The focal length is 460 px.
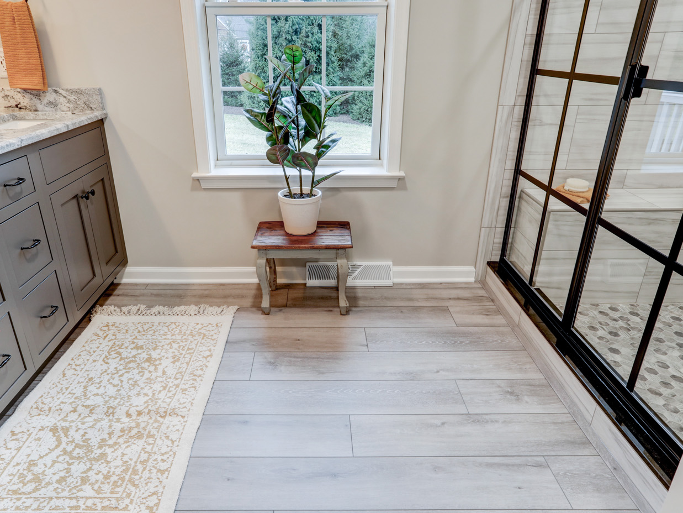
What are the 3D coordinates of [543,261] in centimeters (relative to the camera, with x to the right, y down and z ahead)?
(95, 2, 222)

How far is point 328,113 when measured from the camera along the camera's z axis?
8.09 ft

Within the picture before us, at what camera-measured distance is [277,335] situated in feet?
7.19

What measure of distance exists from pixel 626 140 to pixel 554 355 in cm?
87

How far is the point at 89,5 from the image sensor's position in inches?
81.6

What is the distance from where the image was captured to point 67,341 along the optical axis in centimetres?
210

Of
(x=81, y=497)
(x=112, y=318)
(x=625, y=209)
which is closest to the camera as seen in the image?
(x=81, y=497)

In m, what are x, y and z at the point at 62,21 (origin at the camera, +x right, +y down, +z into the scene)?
(-1.31, -1.10, 2.09)

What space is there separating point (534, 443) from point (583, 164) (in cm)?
108

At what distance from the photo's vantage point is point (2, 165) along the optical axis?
155cm

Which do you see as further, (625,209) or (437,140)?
(437,140)

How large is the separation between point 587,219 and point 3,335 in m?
2.16

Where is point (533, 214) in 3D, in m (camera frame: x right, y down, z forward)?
(0.93, -0.21, 2.29)

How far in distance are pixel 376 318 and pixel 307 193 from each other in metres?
0.73

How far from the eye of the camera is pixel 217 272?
2.65m

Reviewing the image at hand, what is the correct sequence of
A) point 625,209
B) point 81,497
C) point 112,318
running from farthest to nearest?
point 112,318, point 625,209, point 81,497

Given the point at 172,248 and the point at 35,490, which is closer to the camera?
the point at 35,490

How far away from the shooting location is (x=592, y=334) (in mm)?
1846

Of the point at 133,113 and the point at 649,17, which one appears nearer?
the point at 649,17

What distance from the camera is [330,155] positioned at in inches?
100

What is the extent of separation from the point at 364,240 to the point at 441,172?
1.83 ft

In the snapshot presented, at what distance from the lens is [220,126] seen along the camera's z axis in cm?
243

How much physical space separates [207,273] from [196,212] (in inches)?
14.7
